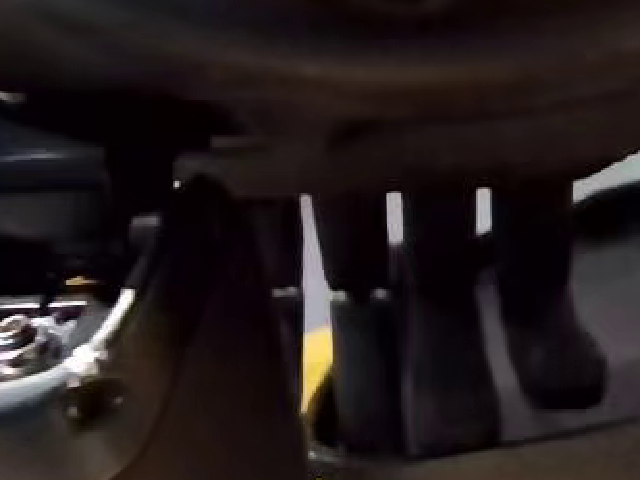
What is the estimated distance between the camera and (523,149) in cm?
6.4

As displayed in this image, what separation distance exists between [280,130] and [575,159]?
3.4 centimetres

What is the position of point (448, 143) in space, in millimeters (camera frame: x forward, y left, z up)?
(64, -14, 11)

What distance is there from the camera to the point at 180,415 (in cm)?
5.5

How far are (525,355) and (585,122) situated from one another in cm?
5.3

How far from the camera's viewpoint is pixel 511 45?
55mm

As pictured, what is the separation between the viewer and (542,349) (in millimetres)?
100

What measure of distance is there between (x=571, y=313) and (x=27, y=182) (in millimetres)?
89

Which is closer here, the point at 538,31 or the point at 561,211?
the point at 538,31

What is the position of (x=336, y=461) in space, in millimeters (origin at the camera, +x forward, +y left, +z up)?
(105, -3, -41)

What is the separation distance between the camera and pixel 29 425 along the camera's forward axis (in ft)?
0.155

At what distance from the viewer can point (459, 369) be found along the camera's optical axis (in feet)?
0.341

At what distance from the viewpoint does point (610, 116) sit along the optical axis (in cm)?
6.1

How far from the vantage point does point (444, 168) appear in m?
0.068

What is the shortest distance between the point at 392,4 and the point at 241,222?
0.030m

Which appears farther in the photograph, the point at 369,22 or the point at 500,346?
the point at 500,346

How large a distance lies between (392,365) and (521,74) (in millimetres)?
66

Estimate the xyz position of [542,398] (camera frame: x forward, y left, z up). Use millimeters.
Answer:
(99, -39, -28)

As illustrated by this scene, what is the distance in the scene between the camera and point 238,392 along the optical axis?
2.47 inches

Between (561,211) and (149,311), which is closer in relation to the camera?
(149,311)

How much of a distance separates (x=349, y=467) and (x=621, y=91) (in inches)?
2.98
